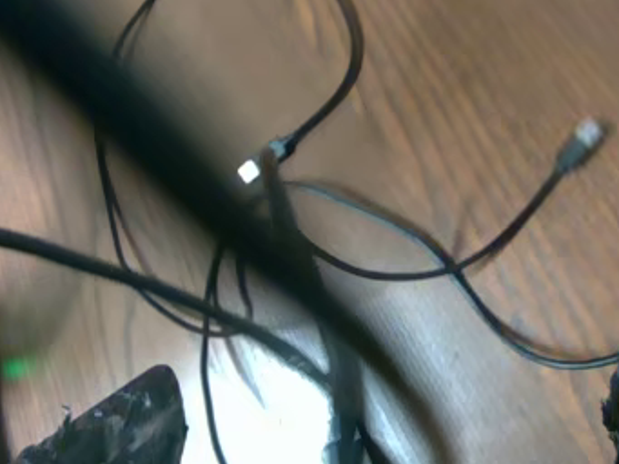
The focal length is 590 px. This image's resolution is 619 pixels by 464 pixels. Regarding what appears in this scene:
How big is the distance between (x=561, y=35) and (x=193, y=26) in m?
0.295

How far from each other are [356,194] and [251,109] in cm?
11.4

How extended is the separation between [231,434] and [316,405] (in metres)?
0.066

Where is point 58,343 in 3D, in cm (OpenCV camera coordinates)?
(-19.5, 8.7, 49.4)

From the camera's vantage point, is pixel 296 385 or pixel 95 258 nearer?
pixel 296 385

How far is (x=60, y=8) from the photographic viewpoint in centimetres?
57.2

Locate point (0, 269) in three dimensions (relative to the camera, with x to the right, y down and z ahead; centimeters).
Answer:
(-26.2, 3.1, 54.0)

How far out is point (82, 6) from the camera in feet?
1.833

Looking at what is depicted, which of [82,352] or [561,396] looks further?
[82,352]

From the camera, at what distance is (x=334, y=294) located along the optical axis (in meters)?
0.394

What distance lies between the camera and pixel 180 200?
0.466 metres

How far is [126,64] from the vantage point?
519 millimetres

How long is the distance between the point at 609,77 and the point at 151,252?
34.7 centimetres

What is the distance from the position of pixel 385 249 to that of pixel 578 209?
0.122 metres

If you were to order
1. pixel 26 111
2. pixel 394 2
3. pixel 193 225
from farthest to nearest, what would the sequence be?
pixel 26 111, pixel 193 225, pixel 394 2

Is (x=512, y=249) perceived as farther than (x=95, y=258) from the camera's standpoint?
No

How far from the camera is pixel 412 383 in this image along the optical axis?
35.9 cm

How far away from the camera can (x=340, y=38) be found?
0.427 metres

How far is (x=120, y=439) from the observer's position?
0.276 ft

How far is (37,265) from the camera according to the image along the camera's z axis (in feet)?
1.712

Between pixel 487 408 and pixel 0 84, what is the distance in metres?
0.529

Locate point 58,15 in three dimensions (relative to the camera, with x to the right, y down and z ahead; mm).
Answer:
(-232, -204, 572)

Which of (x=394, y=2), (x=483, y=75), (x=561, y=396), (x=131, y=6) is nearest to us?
(x=561, y=396)
